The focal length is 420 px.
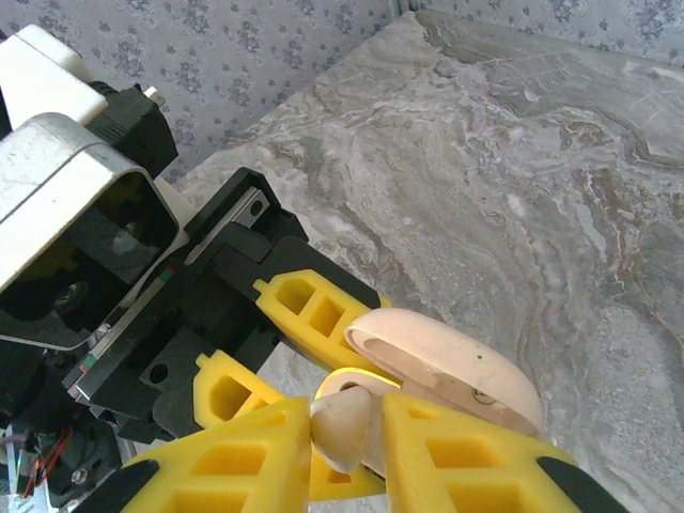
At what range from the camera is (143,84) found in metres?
0.61

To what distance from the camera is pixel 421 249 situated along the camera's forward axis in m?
0.44

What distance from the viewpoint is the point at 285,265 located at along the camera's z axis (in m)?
0.14

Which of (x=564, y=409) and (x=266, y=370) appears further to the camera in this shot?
(x=266, y=370)

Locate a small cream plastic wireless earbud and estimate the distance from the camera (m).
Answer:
(340, 433), 0.090 m

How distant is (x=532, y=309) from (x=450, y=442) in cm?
32.8

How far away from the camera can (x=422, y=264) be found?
42.6 centimetres

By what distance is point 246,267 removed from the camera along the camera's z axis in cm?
14.4

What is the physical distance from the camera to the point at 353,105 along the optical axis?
0.63 meters

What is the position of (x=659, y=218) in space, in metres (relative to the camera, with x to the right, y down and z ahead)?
(0.287, -0.035, 0.375)

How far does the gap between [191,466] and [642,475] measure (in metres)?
0.33

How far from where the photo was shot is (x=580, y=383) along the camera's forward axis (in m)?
0.32

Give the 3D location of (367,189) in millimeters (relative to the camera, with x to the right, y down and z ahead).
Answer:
(29, -83, 514)

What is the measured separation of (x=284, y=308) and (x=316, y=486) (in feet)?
0.17

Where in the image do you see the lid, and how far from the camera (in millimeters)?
(449, 363), 99 millimeters

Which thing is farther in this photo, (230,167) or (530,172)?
(230,167)

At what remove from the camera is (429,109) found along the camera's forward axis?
1.858 feet

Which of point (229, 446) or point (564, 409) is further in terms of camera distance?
point (564, 409)

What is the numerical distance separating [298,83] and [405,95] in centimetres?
24.5
